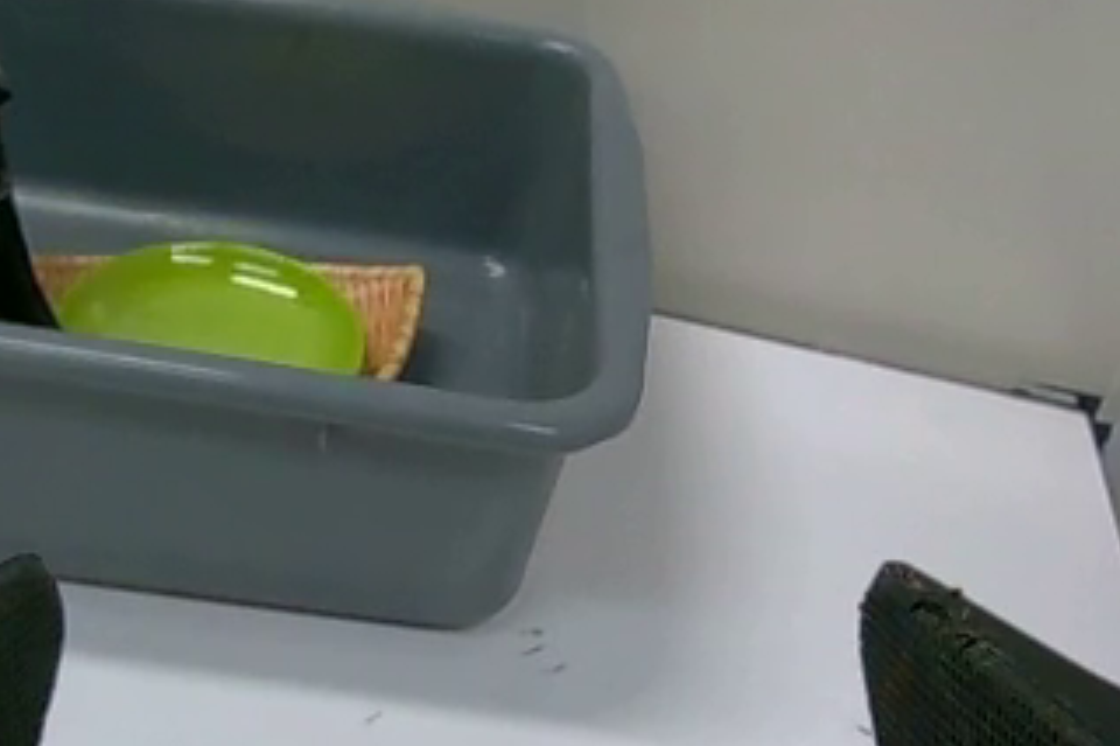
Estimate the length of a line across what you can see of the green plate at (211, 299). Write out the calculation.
Real span: about 14.3 cm
Opposite edges: (83, 276), (359, 321)
Span in the image = sqrt((359 - 83)^2 + (321 - 276)^2) = 280 px
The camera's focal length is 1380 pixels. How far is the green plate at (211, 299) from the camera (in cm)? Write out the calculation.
Depth = focal length * real span / span in the image = 1380 * 14.3 / 280 = 70.5 cm
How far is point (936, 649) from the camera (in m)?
0.12
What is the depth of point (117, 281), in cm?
70.1
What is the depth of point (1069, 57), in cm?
71.2
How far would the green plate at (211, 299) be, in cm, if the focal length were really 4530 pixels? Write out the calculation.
Depth = focal length * real span / span in the image = 4530 * 14.3 / 280 = 231.4 cm
